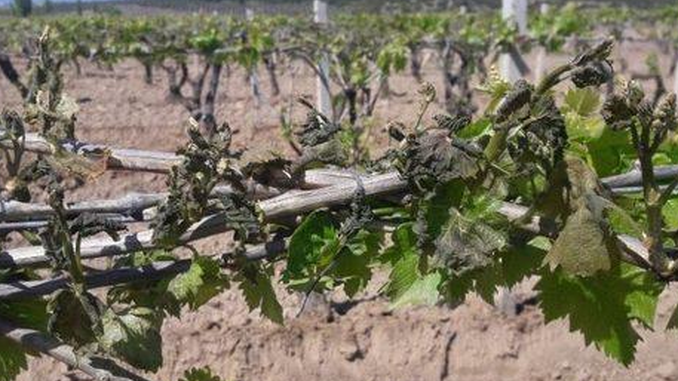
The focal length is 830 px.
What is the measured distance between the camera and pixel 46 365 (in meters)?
4.40

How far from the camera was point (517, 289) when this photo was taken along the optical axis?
17.1ft

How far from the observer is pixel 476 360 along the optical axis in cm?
464

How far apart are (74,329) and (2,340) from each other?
12.1 inches

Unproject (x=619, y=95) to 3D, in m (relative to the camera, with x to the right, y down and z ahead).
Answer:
(0.37, -0.13, 1.11)

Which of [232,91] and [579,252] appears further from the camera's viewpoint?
[232,91]

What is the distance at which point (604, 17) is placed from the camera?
91.6 ft

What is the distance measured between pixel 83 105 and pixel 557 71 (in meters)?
13.1

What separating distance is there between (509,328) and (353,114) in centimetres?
246

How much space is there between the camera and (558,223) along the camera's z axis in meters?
1.41

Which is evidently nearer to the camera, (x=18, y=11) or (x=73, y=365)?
(x=73, y=365)

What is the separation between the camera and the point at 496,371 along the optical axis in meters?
4.58

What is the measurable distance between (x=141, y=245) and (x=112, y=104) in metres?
12.4

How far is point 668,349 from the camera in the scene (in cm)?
471

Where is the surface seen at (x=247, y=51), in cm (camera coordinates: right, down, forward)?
(-116, -176, 1056)

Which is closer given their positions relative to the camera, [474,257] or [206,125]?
[474,257]

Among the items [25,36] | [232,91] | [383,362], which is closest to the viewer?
[383,362]

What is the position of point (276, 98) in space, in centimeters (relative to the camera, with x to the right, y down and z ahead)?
(-107, -157, 1424)

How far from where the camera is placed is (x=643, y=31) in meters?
25.7

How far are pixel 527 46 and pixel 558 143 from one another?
49.2 feet

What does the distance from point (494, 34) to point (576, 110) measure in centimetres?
1030

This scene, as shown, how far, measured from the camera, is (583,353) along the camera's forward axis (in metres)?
4.68

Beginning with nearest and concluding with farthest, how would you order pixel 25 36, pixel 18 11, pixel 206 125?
pixel 206 125, pixel 25 36, pixel 18 11
